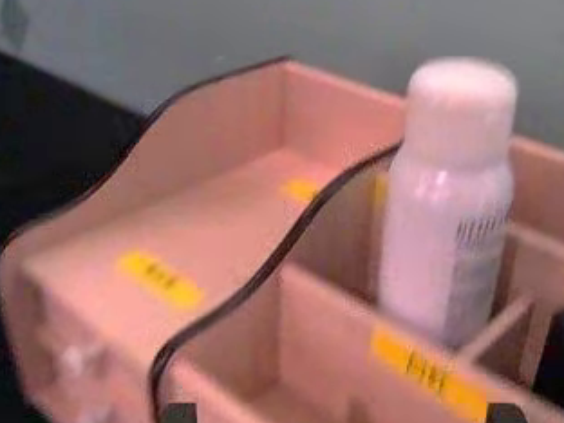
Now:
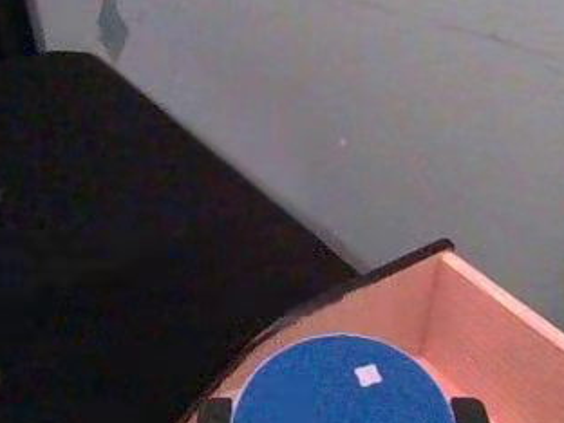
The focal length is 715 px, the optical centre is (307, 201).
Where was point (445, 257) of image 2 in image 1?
[287, 65]
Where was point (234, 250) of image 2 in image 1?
hidden
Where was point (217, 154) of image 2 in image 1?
[119, 106]
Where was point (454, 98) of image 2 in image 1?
[292, 1]
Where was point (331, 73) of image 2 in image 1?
[204, 7]
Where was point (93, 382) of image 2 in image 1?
hidden
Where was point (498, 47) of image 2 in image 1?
out of view
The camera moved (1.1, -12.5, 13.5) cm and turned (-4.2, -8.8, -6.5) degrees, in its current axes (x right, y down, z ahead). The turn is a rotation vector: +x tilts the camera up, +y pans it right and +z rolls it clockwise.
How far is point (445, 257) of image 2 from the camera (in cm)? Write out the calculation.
Same point in image 1: (287, 65)
Lens distortion: small
Corrected for the turn = (287, 65) rotated by (4.2, 8.8, 6.5) degrees = (417, 13)
Shift in y = 13 - 257 = -244 px
Pixels from centre = 13 - 201 = -188 px
Depth = (focal length * move down - pixels from centre * move ahead) / shift = (715 * (-12.5) - (-188) * 13.5) / (-244) = (-8937.5 - (-2538)) / (-244) = -6399.5 / (-244) = 26.2 cm
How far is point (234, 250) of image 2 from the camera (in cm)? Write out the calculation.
Same point in image 1: hidden, so can't triangulate
Depth by eye ≈ 48.2 cm
